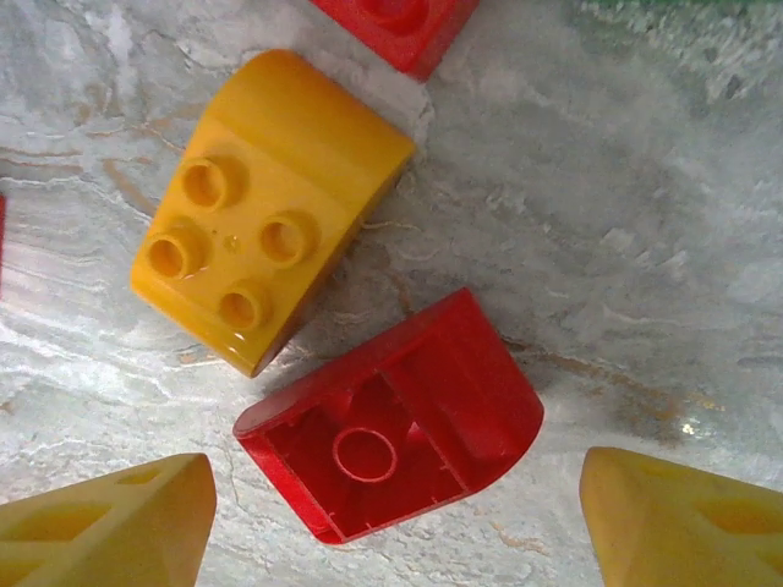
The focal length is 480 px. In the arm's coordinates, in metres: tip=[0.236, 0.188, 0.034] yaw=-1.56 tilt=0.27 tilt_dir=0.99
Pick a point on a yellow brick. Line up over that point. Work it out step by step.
Yellow brick: at (289, 162)
Going straight down, the gripper lands at: (402, 464)
Offset right in the image: about -0.017 m
Offset up in the image: about 0.059 m
Image right, in the arm's axes = (cos(yaw), sin(yaw)) = (cos(-1.56), sin(-1.56)) = (0.011, -1.000)
Image up, in the arm's axes = (-sin(yaw), cos(yaw)) = (1.000, 0.011)
Move = offset right * image right + offset up * image up = -0.017 * (0.011, -1.000) + 0.059 * (1.000, 0.011) = (0.059, 0.018) m
New position = tip + move = (0.236, 0.188) + (0.059, 0.018) = (0.295, 0.206) m
Distance to move = sqrt(0.059^2 + 0.018^2) = 0.062 m
Lined up to begin with (within 0.02 m)? 0.062 >= 0.02, so no
